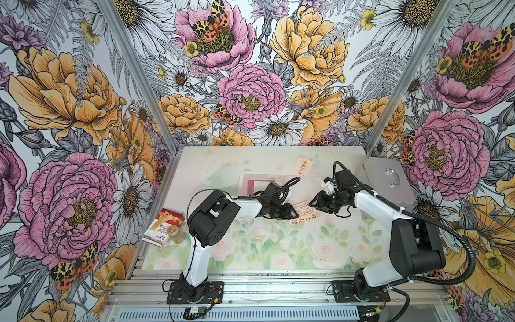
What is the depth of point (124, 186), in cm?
82.7
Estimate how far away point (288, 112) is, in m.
1.085
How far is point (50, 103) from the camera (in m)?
0.540
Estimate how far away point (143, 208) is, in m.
0.969
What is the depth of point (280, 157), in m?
1.217
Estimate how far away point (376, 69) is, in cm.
92.1
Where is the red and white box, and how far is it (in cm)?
(156, 234), 85.5 cm
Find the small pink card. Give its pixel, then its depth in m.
(302, 167), 1.155 m
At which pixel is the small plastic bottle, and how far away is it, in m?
(174, 234), 0.808 m
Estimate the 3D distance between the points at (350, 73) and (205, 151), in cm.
88.6
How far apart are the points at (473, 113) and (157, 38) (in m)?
1.166
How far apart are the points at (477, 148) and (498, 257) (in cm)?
32.4
